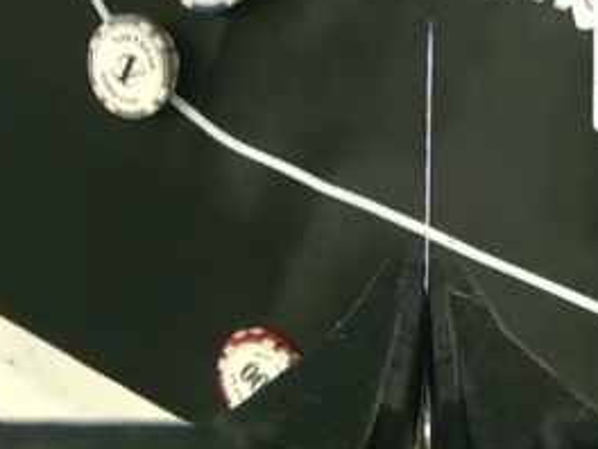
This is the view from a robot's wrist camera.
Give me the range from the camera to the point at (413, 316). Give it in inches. 4.6
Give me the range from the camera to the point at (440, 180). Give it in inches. 12.7
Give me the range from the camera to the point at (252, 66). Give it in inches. 13.9
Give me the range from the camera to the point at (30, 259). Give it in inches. 17.2
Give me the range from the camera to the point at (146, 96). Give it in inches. 14.2
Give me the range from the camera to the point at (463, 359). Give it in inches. 3.9
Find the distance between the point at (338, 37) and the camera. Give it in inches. 13.0
